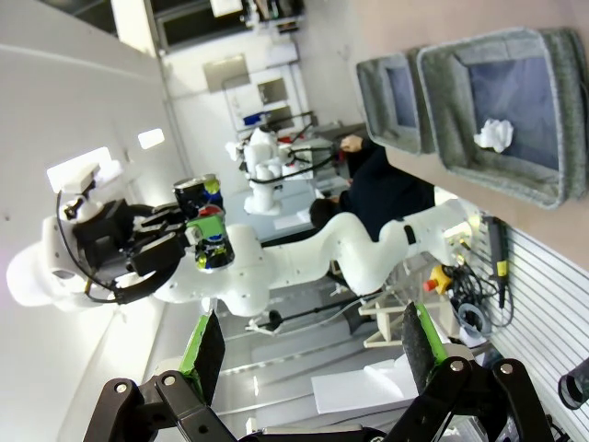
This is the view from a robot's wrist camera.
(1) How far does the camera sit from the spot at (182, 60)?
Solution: The camera is 511 centimeters from the spot at (182, 60).
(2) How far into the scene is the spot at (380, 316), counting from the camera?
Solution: 249 centimeters, roughly.
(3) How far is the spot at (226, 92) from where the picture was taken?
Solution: Around 535 centimeters.
